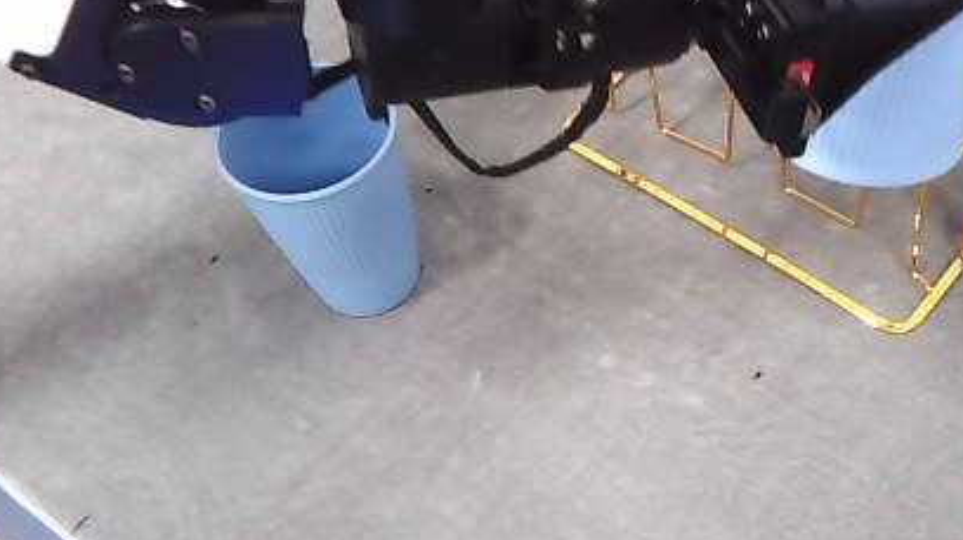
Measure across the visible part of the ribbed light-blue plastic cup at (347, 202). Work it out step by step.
Real span ~ 6.7 cm
Edges: (268, 232), (407, 181)
Span in the image = sqrt((407 - 268)**2 + (232 - 181)**2) = 148 px
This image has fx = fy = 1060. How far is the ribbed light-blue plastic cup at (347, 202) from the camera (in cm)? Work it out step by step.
Distance from the camera = focal length * real span / span in the image = 1060 * 6.7 / 148 = 48.0 cm
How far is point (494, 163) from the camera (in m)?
0.595
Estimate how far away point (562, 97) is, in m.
0.614
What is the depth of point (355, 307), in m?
0.544
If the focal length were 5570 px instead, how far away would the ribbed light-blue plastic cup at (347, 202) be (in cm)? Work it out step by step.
Distance from the camera = focal length * real span / span in the image = 5570 * 6.7 / 148 = 252.2 cm
